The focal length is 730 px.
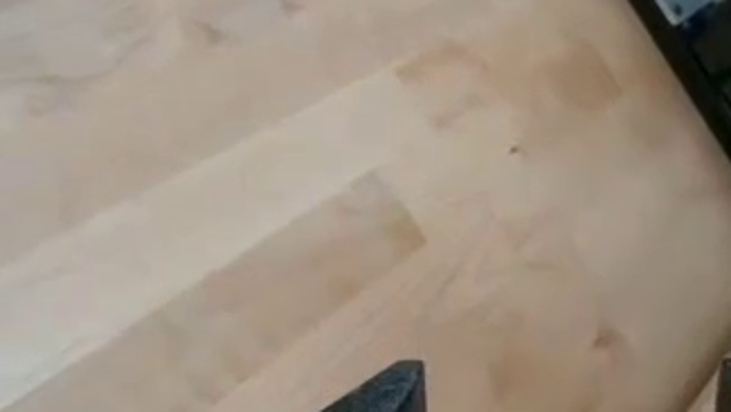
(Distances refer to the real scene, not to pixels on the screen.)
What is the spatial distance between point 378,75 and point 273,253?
0.13m

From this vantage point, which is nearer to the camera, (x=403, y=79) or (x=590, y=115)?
(x=403, y=79)

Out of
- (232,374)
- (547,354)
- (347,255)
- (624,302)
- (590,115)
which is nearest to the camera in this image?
(232,374)

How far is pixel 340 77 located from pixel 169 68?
8.8cm

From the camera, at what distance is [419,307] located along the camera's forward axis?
0.39m

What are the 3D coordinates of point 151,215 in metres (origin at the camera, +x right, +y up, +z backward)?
(-0.092, -0.005, -0.347)

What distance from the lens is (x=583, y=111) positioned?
49.3cm

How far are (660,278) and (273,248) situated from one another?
267 mm

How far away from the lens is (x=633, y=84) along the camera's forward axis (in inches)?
20.74

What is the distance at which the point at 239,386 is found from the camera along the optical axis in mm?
335

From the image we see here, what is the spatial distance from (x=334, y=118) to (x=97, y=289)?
5.79 inches

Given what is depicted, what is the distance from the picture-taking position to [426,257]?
399mm

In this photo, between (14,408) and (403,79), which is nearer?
(14,408)

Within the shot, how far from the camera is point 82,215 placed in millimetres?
335

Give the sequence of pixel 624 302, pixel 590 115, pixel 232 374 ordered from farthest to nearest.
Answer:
1. pixel 590 115
2. pixel 624 302
3. pixel 232 374

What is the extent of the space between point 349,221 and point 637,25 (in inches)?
12.23

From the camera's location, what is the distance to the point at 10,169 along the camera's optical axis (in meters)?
0.33

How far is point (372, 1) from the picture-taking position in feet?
1.46

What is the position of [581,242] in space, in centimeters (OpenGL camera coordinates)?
(13.8, -2.2, -45.2)

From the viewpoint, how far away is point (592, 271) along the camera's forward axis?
447mm

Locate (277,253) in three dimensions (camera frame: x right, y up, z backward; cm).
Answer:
(-4.1, -2.3, -36.5)

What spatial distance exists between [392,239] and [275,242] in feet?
0.21

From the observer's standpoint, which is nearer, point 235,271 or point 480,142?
point 235,271
